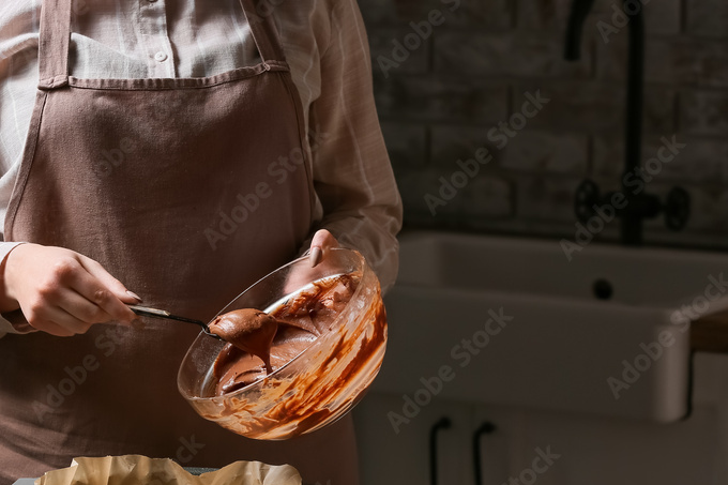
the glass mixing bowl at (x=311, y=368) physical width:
0.19 metres
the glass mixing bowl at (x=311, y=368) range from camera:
1.64 metres
